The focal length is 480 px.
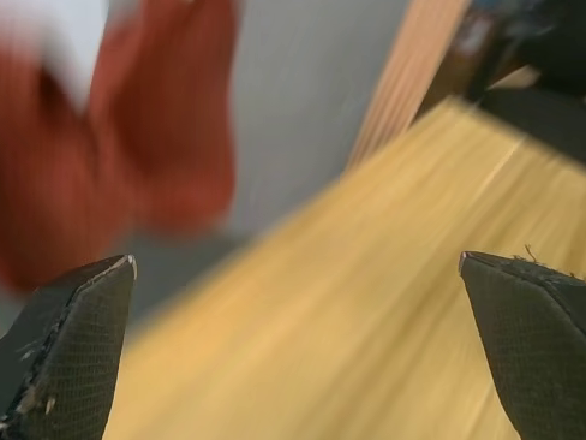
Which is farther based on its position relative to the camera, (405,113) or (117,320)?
(405,113)

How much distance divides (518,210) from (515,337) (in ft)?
1.20

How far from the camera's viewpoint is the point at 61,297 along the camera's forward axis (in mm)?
73

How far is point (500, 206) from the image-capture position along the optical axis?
16.30 inches

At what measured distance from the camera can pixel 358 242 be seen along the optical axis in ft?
1.12

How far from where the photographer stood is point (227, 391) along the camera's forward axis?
241mm

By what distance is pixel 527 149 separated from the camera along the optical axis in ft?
1.63

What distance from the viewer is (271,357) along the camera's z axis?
26.1cm

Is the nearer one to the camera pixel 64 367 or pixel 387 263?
pixel 64 367

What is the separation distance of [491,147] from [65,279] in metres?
0.48

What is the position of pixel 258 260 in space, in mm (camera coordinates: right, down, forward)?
(-23, 26, 307)

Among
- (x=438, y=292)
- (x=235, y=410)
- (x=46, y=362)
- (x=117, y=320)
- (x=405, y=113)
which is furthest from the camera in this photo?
(x=405, y=113)

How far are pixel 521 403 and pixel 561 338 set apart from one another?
1.8cm

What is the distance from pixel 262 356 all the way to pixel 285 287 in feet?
0.17

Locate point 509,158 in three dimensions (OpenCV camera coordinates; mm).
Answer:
(213, -61, 476)

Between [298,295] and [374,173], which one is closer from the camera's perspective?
[298,295]

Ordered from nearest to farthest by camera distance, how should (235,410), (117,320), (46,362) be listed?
(46,362), (117,320), (235,410)

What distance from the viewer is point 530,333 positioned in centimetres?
8.3

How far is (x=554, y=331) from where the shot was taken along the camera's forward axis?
76 mm

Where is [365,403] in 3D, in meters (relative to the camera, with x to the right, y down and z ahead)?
(0.039, 0.099, 0.254)

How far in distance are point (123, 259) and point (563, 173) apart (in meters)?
0.49

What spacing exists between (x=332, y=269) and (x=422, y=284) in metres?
0.06

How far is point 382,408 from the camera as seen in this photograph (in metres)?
0.26
